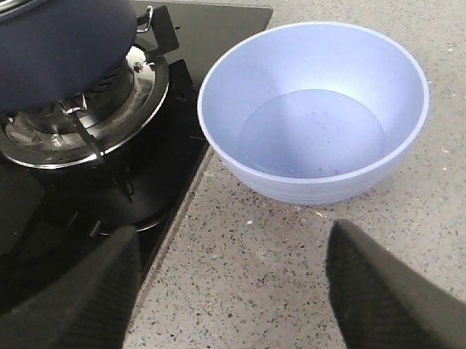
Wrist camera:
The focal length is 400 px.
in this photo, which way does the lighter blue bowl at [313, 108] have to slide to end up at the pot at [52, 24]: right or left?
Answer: left
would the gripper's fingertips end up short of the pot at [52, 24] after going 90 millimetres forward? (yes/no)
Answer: yes
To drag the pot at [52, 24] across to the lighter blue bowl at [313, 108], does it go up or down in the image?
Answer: down
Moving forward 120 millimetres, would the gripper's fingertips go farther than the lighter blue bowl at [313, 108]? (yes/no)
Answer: no
